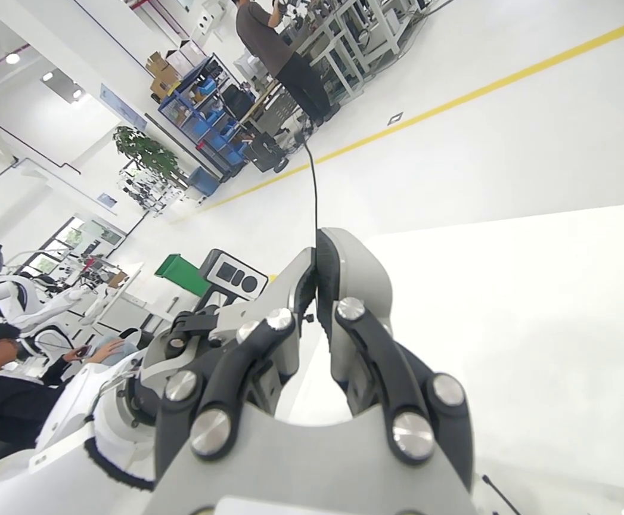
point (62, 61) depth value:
3.81m.
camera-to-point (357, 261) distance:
0.10m.
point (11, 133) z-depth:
5.03m.
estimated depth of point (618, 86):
1.19m.
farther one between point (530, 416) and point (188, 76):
Point (188, 76).
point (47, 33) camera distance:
3.51m.
